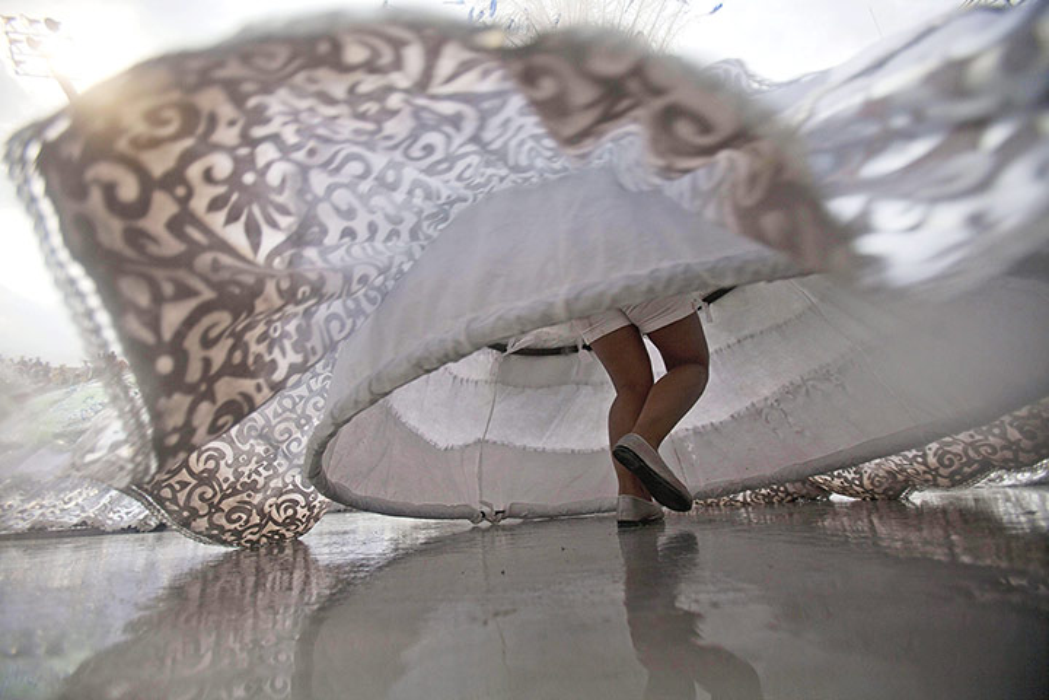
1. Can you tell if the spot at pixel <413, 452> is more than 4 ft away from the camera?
yep
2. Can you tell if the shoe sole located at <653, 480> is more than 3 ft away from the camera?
yep
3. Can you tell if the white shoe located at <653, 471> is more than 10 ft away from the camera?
nope
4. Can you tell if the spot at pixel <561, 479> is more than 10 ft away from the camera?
nope
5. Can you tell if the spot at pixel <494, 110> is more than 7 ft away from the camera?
nope
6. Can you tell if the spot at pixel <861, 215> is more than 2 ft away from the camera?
yep
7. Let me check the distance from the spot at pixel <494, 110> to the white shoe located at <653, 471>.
A straight line from the spot at pixel <494, 110> to the white shoe located at <653, 471> would be 3.0 ft long.
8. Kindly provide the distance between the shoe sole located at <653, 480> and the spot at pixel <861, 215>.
The shoe sole located at <653, 480> and the spot at pixel <861, 215> are 3.1 ft apart.
